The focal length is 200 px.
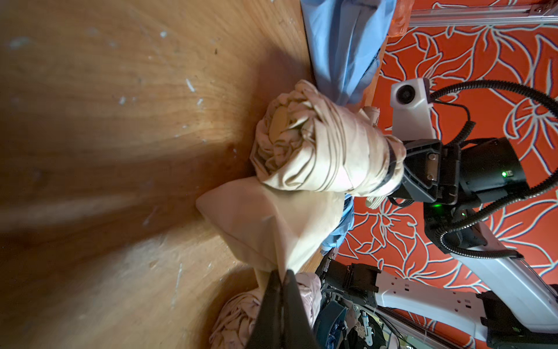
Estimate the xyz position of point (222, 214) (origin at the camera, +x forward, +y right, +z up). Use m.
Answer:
(0.097, -0.030, -0.021)

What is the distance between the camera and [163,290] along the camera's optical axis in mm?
95

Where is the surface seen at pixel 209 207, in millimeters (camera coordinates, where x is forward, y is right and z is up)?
(98, -37, -18)

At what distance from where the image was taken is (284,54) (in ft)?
0.451

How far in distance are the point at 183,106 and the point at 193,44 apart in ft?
0.077

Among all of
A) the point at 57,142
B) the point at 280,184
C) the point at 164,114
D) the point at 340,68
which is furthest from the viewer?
the point at 340,68

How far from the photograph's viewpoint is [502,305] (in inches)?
14.06

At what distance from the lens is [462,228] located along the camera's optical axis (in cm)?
28.7

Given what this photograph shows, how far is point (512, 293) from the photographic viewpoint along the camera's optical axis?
0.316 meters

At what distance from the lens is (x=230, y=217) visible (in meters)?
0.097

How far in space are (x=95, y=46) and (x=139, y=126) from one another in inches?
0.91

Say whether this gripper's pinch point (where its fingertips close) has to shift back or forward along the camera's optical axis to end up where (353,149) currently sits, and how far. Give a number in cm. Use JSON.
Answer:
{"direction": "forward", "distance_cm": 3.2}

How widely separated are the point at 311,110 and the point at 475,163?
0.265 metres

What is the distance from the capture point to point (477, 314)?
0.384 metres

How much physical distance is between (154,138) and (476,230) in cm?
41.4

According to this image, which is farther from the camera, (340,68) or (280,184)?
(340,68)

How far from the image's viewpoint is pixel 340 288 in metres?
0.535

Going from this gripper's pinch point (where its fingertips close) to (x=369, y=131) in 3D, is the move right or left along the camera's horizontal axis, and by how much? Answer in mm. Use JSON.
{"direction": "right", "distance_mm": 64}

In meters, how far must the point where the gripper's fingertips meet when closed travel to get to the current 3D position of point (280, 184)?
0.044

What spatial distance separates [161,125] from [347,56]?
0.448 ft

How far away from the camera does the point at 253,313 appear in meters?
0.130

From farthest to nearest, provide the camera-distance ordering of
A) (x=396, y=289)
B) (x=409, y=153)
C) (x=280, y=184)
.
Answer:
(x=396, y=289)
(x=409, y=153)
(x=280, y=184)

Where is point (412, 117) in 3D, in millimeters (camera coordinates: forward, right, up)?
(249, 165, 62)

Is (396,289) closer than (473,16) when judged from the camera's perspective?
Yes

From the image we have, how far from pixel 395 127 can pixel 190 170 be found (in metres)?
0.269

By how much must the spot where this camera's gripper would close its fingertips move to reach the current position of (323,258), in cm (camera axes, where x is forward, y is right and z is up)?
(46.7, 11.9, -19.0)

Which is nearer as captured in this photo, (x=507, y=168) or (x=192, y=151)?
(x=192, y=151)
